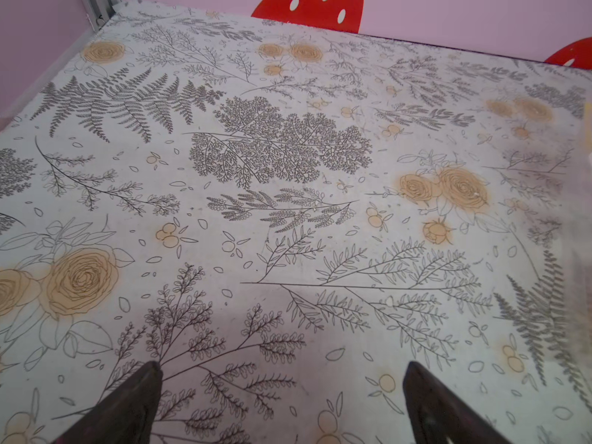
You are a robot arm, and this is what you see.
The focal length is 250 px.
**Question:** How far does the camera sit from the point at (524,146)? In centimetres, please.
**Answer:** Maybe 24.0 centimetres.

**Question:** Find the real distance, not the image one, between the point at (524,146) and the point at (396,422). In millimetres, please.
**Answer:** approx 255 millimetres

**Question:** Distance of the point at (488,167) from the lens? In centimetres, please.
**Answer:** About 22.0 centimetres from the camera.

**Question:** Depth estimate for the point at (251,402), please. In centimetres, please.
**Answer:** 11.6 centimetres.

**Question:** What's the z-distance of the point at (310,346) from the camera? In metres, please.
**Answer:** It's roughly 0.132 metres from the lens.

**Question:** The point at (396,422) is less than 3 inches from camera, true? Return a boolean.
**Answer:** False

